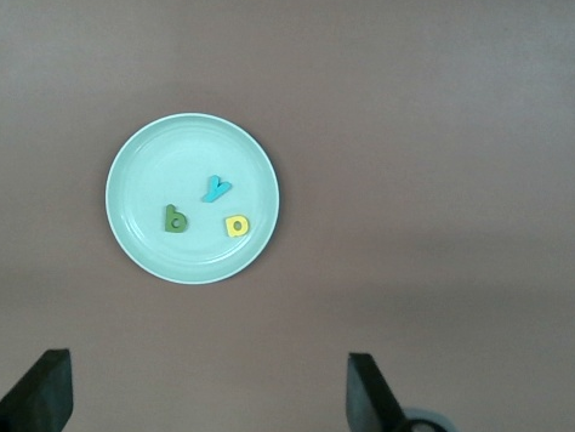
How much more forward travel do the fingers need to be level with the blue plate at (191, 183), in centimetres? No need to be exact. The blue plate at (191, 183) is 40 centimetres ahead.
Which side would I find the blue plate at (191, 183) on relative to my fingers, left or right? My answer: left.
